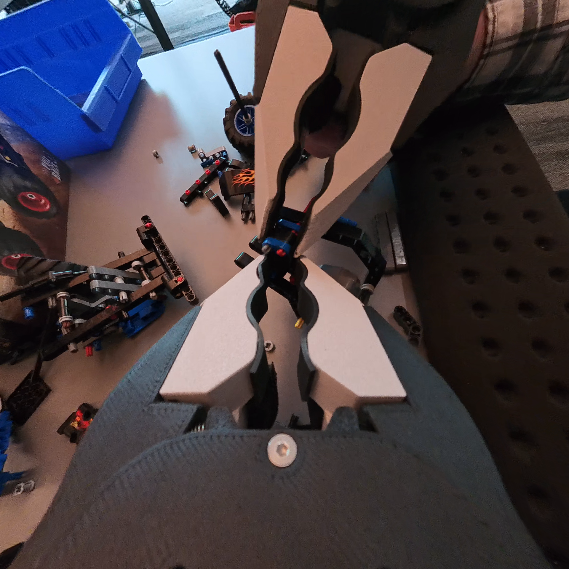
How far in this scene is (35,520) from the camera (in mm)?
166

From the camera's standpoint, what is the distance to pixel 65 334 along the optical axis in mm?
174

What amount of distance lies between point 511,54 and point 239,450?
0.295 meters

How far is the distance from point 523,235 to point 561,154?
4.332 feet

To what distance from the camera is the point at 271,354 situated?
0.582 feet

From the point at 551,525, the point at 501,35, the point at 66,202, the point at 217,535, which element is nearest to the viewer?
the point at 217,535

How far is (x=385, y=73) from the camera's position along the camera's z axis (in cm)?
10.2

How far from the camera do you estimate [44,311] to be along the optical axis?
0.215 metres

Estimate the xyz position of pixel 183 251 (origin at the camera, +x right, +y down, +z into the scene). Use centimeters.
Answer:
(-9.9, -3.3, 23.6)

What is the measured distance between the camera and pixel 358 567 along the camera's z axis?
0.119ft

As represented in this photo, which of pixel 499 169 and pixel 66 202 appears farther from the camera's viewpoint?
pixel 66 202

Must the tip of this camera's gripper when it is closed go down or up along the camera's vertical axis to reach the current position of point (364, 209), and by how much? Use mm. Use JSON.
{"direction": "up", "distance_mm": 51}

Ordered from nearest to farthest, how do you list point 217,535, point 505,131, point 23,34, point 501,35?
1. point 217,535
2. point 501,35
3. point 505,131
4. point 23,34

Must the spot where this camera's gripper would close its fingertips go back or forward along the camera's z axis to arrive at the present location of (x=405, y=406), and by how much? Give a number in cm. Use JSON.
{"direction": "back", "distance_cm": 9.0}

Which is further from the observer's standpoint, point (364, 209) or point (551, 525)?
point (364, 209)

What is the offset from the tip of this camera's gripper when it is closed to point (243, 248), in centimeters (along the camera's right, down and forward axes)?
(-3.8, -1.8, 7.0)

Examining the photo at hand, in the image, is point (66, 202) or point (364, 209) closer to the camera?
point (364, 209)

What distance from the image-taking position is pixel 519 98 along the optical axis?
20.8 cm

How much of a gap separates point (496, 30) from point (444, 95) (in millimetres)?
140

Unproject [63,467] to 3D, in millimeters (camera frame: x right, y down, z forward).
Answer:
(-163, 135, 176)

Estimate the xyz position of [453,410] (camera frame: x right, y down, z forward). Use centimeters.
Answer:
(4.2, 3.2, 6.0)

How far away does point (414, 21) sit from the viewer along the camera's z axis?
10.2 centimetres

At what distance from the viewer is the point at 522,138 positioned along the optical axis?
0.606 feet

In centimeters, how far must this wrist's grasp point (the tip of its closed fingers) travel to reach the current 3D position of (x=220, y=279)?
8.5

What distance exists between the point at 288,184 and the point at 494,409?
0.749 feet

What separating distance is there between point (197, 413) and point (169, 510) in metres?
0.020
